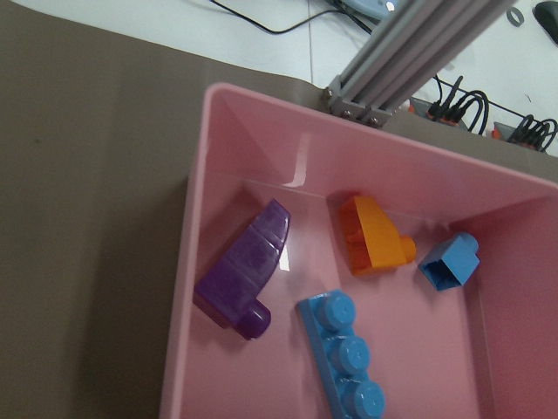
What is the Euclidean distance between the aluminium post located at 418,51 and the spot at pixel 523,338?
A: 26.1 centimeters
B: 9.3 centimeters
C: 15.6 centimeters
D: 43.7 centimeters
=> A
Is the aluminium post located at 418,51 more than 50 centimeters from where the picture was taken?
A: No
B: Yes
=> A
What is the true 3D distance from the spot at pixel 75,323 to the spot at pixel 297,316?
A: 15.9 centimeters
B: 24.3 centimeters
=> A
